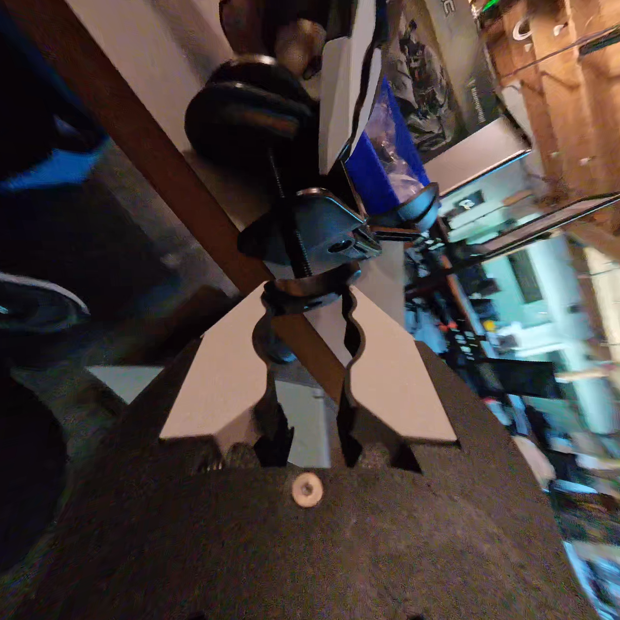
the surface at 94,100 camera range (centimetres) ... 13.7
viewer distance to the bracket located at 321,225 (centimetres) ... 14.2
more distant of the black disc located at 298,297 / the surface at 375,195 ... surface at 375,195
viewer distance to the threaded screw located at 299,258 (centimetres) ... 13.5
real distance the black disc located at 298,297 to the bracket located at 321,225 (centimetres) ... 4.7
